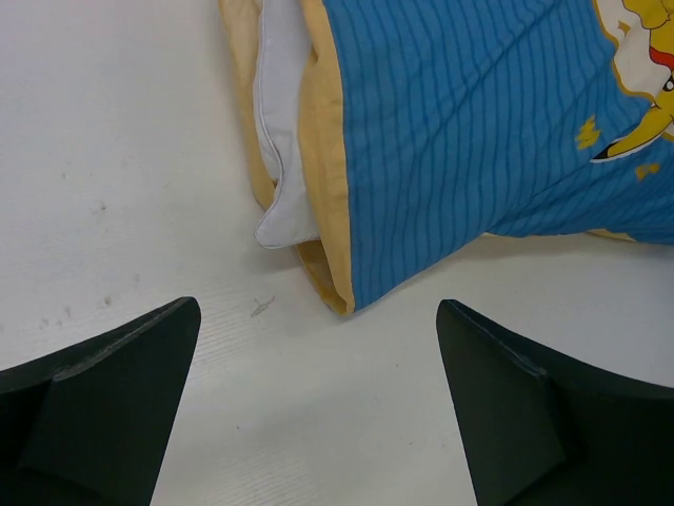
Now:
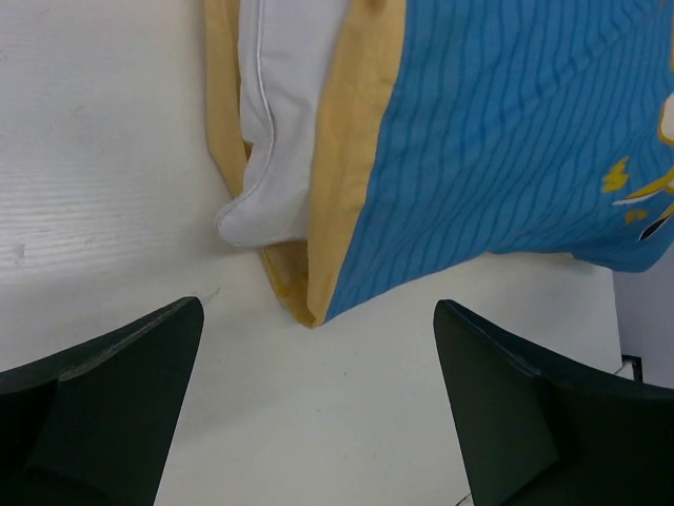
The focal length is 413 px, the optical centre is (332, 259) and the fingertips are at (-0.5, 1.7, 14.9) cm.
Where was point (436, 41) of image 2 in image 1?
[366, 68]
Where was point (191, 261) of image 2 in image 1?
[251, 278]
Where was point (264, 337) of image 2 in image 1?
[316, 334]
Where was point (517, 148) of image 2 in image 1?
[467, 127]
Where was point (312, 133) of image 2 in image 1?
[297, 150]
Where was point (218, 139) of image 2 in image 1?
[257, 186]
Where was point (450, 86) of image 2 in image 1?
[387, 95]
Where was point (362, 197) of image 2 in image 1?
[345, 187]
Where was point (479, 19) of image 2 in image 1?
[397, 47]
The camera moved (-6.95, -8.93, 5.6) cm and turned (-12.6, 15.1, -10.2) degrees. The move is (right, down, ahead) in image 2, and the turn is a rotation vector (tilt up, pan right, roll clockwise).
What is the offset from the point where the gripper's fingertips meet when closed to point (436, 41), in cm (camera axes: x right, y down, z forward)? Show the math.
Match in image 1: (366, 68)
Lens distortion: small
With the camera's turn undone = (366, 68) rotated by (12.6, -15.1, 10.2) degrees = (301, -57)
Parallax in x = 301 - 436 = -135 px
Pixels from centre = 301 - 332 = -31 px
Depth = (focal length * move right - pixels from centre * move ahead) / parallax = (413 * (-6.95) - (-31) * 5.6) / (-135) = (-2870.35 - (-173.6)) / (-135) = -2696.75 / (-135) = 20.0 cm
Right of the camera: about 5.1 cm
Down from the camera: about -10.7 cm
From the fingertips = (right, down, depth) - fingertips = (5.1, -10.7, 20.0) - (-0.5, 1.7, 14.9) = (5.6, -12.4, 5.1) cm
Between the fingers? no
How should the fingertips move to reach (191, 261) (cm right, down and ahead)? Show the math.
Match in image 1: (251, 278)
Lens distortion: small
With the camera's turn undone = (251, 278) rotated by (12.6, -15.1, 10.2) degrees = (132, 157)
Parallax in y = 157 - 261 = -104 px
Pixels from centre = 157 - 259 = -102 px
Depth = (focal length * move down - pixels from centre * move ahead) / parallax = (413 * (-8.93) - (-102) * 5.6) / (-104) = (-3688.09 - (-571.2)) / (-104) = -3116.89 / (-104) = 30.0 cm
Right of the camera = (x - centre x) * depth / focal length = (191 - 332) * 30.0 / 413 = -10.2 cm
Down from the camera = (y - centre y) * depth / focal length = (261 - 259) * 30.0 / 413 = 0.1 cm
From the fingertips = (right, down, depth) - fingertips = (-10.2, 0.1, 30.0) - (-0.5, 1.7, 14.9) = (-9.7, -1.6, 15.1) cm
Between the fingers? no
